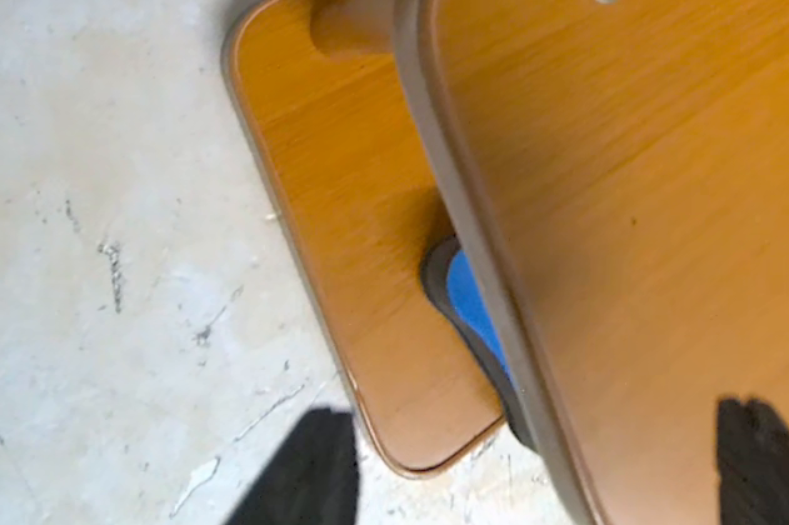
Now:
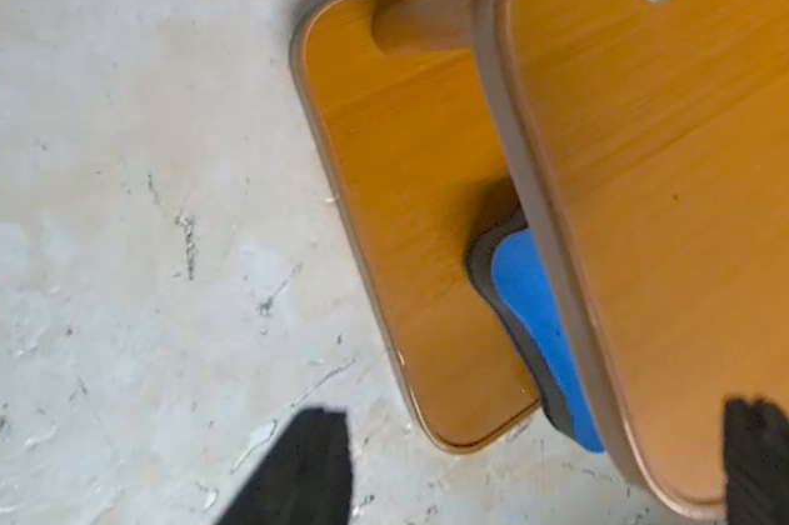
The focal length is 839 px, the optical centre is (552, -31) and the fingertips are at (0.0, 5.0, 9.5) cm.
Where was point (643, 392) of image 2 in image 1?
[601, 446]
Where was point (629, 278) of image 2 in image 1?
[583, 318]
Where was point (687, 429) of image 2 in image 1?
[652, 483]
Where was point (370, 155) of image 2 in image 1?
[313, 167]
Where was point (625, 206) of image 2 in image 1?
[577, 237]
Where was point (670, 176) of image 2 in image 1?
[628, 199]
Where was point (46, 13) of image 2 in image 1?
out of view
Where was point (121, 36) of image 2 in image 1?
[30, 50]
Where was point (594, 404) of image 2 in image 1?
[549, 457]
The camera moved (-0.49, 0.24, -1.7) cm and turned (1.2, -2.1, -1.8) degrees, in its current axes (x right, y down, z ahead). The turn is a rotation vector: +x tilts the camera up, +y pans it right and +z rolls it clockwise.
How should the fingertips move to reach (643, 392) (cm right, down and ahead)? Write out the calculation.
In image 1: (601, 446)
Lens distortion: small
With the camera's turn undone = (601, 446) rotated by (-1.2, 2.1, 1.8) degrees = (617, 473)
Disparity in y = 473 - 392 = 81 px
Pixels from centre = 473 - (-31) = 504 px
Depth = (focal length * move down - pixels from centre * move ahead) / disparity = (839 * 0.24 - 504 * (-1.7)) / 81 = (201.36 - (-856.8)) / 81 = 1058.16 / 81 = 13.1 cm
Right of the camera ~ 1.4 cm
Down from the camera ~ 6.2 cm
Offset = (right, down, depth) - fingertips = (1.4, 6.2, 13.1) - (0.0, 5.0, 9.5) = (1.4, 1.2, 3.6) cm
Would closing now pinch that exact spot? no
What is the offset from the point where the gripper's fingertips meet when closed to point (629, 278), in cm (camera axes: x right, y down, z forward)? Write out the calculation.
In image 1: (583, 318)
Lens distortion: small
With the camera's turn undone = (583, 318) rotated by (-1.2, 2.1, 1.8) degrees = (603, 341)
Disparity in y = 341 - 278 = 63 px
Pixels from centre = 341 - (-31) = 372 px
Depth = (focal length * move down - pixels from centre * move ahead) / disparity = (839 * 0.24 - 372 * (-1.7)) / 63 = (201.36 - (-632.4)) / 63 = 833.76 / 63 = 13.2 cm
Right of the camera ~ 1.2 cm
Down from the camera ~ 4.6 cm
Offset = (right, down, depth) - fingertips = (1.2, 4.6, 13.2) - (0.0, 5.0, 9.5) = (1.2, -0.4, 3.7) cm
Would closing now pinch that exact spot? no
